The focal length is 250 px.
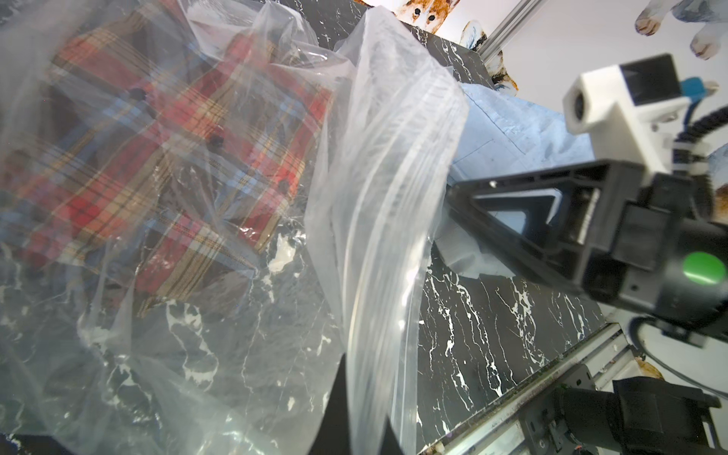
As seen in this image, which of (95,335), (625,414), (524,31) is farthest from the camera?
(524,31)

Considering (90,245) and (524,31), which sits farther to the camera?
(524,31)

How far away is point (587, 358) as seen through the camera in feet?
1.495

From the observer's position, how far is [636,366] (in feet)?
1.679

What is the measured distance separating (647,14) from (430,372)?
730 millimetres

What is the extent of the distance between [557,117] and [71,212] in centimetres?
59.2

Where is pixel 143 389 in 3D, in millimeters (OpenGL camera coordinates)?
(-163, -120, -194)

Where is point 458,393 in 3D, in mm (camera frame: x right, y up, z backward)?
(126, -199, -316)

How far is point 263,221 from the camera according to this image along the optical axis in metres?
0.271

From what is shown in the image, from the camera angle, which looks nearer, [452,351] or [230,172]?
[230,172]

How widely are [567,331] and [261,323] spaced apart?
20.88 inches

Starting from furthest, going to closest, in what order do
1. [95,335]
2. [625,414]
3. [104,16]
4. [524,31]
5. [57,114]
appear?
1. [524,31]
2. [625,414]
3. [104,16]
4. [57,114]
5. [95,335]

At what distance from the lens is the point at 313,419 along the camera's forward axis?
0.236m

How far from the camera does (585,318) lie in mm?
500

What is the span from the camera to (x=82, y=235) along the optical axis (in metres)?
0.207

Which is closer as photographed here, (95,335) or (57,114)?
(95,335)

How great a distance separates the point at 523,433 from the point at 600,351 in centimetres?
27.9

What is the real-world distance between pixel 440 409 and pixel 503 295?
208mm

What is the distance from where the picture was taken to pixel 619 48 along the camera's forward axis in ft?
1.690

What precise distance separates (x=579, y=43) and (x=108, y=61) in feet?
2.724

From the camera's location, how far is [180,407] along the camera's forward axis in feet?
0.654

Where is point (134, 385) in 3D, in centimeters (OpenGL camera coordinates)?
(-16.9, -11.6, -19.3)

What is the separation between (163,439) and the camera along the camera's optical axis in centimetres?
18.9
